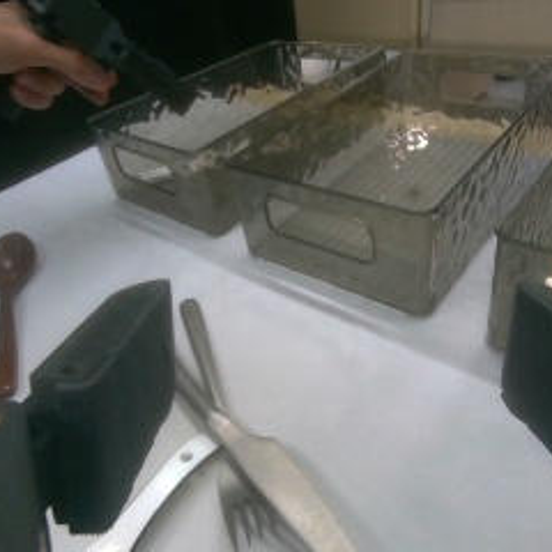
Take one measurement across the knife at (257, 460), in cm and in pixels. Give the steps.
True size ≈ 2.0 cm
Opposite edges: (242, 475), (276, 444)
Apparent size = √((276 − 242)² + (475 − 444)²) = 46 px
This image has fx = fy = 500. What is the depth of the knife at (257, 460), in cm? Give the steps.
Depth = focal length × true size / apparent size = 500 × 2.0 / 46 = 21.7 cm
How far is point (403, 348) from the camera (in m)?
0.289
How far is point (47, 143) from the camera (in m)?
0.679
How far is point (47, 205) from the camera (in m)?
0.497
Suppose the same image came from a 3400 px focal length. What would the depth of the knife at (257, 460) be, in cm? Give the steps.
Depth = focal length × true size / apparent size = 3400 × 2.0 / 46 = 147.8 cm
